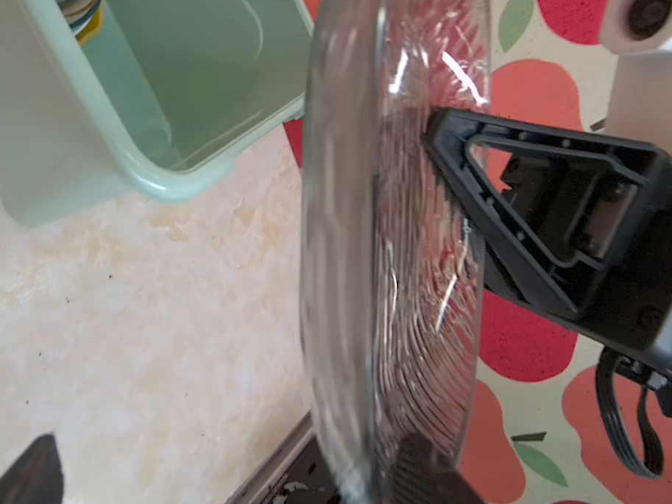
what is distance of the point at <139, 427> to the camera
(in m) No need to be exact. 0.42 metres.
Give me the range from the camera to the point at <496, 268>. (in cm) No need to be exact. 22 centimetres.
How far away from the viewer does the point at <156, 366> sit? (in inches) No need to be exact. 18 inches.
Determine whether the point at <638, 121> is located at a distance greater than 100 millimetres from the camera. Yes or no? Yes.
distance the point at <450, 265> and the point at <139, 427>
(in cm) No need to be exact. 33 centimetres.
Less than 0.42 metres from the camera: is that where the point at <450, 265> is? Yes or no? Yes.
